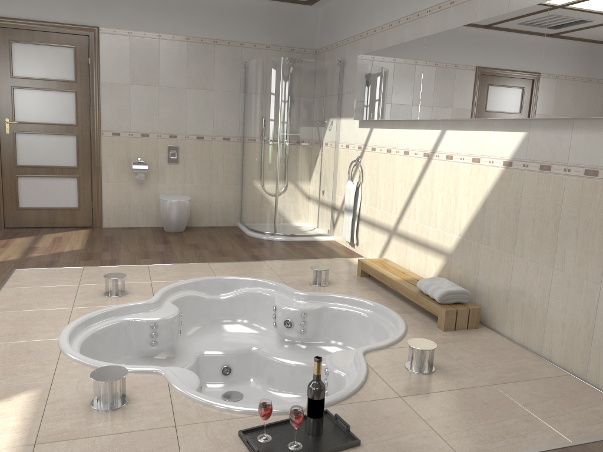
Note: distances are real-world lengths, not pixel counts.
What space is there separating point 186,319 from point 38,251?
173 cm

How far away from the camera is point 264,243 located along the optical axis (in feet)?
17.9

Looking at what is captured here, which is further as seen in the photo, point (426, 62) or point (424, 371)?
point (426, 62)

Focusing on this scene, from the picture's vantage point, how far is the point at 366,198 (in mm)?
4989

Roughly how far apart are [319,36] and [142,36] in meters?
2.00

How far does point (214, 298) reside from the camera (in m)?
4.02

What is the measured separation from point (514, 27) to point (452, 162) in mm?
1000

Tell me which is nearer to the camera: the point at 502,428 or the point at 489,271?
the point at 502,428

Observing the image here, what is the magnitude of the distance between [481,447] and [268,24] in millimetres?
5199

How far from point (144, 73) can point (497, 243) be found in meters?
4.19

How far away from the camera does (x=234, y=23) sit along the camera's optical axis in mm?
5878

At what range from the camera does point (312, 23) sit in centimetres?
616

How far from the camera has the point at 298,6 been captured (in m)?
6.07

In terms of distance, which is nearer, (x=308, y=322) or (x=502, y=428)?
(x=502, y=428)

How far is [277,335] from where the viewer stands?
3.88 metres

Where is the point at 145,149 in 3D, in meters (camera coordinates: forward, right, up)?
(5.82, -1.74, 0.85)

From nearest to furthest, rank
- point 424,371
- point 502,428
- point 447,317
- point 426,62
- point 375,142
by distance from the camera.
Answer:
point 502,428
point 424,371
point 447,317
point 426,62
point 375,142

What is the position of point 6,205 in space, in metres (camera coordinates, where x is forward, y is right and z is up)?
(5.50, -3.10, 0.21)

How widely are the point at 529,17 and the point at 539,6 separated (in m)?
0.08

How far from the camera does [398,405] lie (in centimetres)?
230

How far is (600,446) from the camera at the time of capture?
6.78ft

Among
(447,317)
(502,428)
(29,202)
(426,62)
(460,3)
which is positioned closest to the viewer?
(502,428)

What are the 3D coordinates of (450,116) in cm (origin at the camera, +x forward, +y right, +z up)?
(356, 101, 75)
